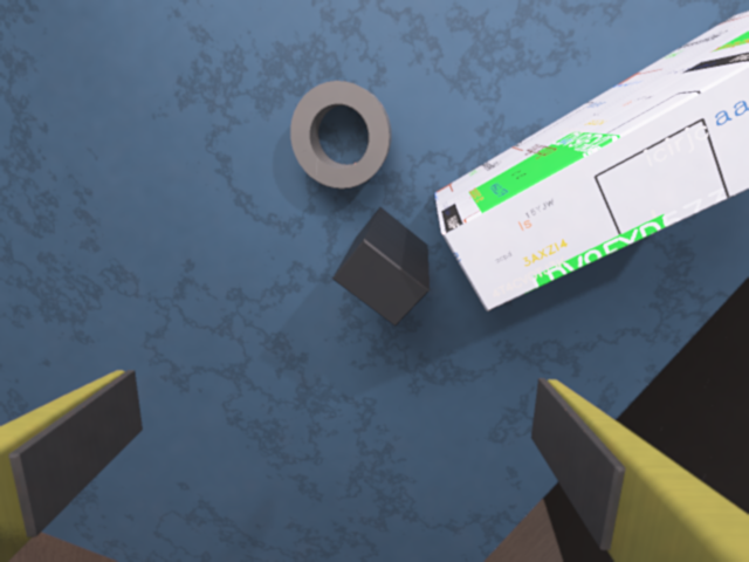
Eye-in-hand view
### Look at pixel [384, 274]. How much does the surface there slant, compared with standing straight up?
90°

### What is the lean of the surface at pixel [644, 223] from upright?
90°

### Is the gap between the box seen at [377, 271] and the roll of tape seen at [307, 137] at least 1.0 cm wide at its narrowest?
yes

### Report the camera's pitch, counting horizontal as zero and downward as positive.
66°

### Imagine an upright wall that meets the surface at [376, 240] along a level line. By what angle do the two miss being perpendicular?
89°

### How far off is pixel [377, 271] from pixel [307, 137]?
8.6 cm

